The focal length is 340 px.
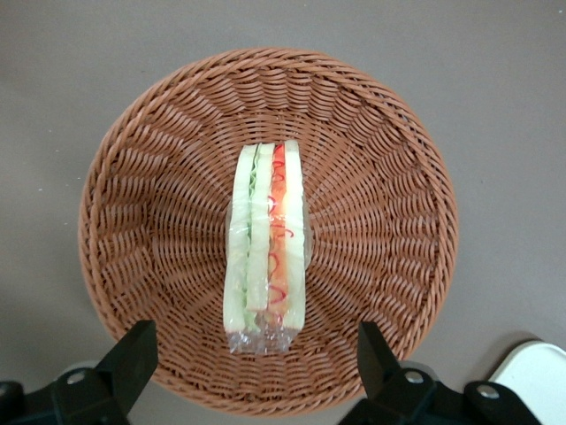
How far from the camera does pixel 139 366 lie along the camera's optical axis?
13.1cm

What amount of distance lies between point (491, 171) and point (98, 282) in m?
0.35

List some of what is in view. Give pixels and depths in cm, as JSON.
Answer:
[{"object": "sandwich", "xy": [266, 257], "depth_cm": 20.9}, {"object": "basket", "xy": [133, 177], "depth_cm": 27.6}]

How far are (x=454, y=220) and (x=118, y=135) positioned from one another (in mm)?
259

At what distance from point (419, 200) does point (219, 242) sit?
0.17 m

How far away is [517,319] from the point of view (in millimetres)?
344

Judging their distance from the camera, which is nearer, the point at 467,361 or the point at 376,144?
the point at 376,144

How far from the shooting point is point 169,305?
312 mm

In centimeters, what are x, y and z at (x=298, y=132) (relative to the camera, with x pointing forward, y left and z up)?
(29.4, -1.1, 7.3)

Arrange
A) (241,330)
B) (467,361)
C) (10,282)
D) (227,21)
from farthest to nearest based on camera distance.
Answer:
(467,361) → (10,282) → (227,21) → (241,330)

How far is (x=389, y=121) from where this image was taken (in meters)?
0.26

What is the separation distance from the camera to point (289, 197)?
0.753ft

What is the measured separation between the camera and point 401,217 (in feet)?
0.99

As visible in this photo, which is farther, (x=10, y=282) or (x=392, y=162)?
(x=10, y=282)

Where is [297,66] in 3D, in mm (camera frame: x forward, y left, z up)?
(245, -9, 108)

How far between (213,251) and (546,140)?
324mm

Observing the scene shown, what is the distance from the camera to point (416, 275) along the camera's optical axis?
0.943ft

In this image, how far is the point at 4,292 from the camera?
12.49 inches
